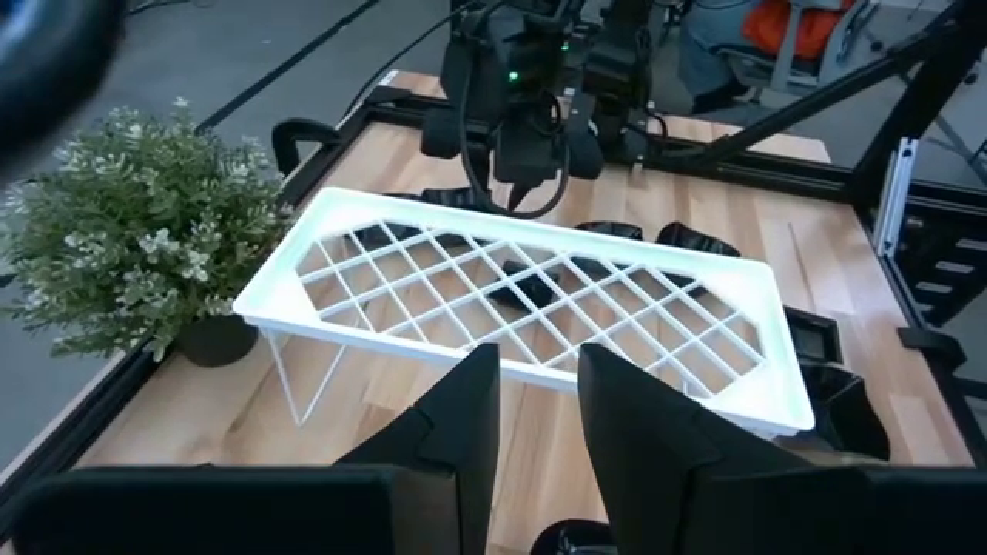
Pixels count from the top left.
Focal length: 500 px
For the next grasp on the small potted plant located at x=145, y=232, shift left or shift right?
The answer is left.
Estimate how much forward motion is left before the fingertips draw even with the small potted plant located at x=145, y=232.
Around 215 millimetres to go.
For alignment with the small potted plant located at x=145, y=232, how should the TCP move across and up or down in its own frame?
Shift 239 millimetres left and 23 millimetres down.
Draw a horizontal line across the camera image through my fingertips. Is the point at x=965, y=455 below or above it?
The point at x=965, y=455 appears below the fingertips in the camera image.
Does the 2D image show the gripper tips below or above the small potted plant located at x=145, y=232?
In the 2D image, the gripper tips are below the small potted plant located at x=145, y=232.
